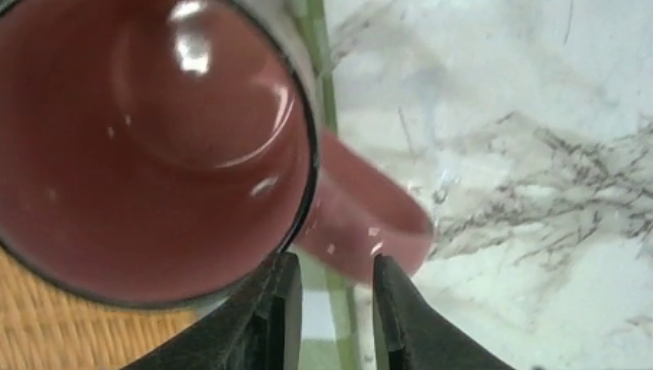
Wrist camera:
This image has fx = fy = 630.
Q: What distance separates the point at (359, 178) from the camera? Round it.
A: 0.18 m or so.
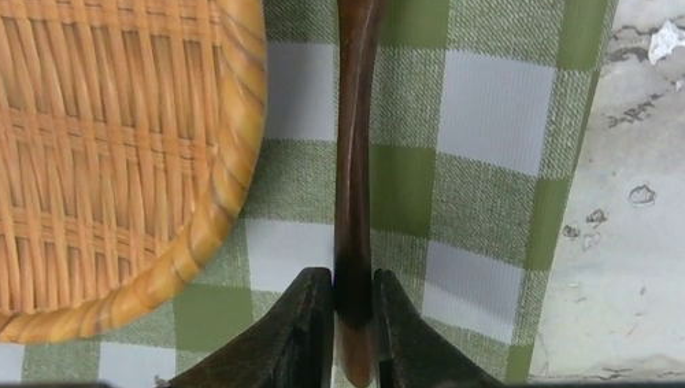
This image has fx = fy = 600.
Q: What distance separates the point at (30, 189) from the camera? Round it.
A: 0.15 m or so.
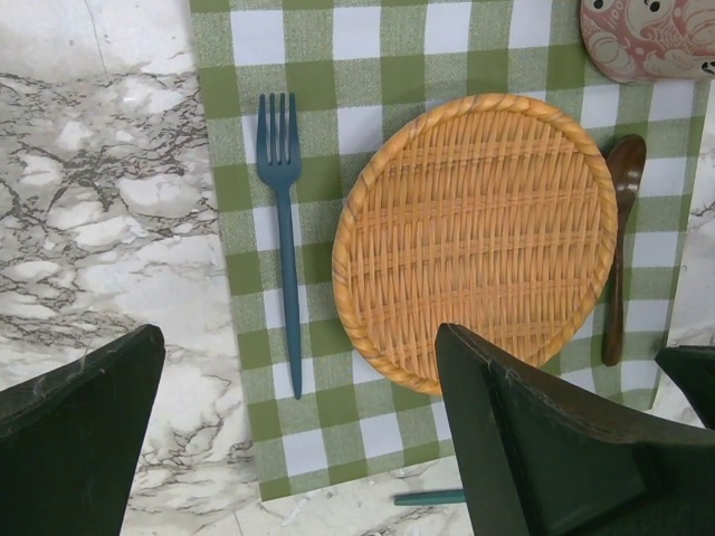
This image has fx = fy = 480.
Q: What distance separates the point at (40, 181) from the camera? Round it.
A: 0.23 m or so.
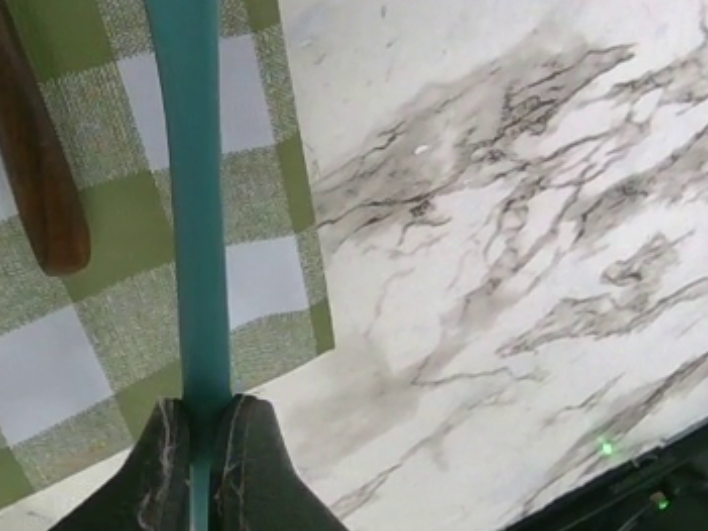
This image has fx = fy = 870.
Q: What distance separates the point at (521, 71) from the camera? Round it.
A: 0.22 m or so.
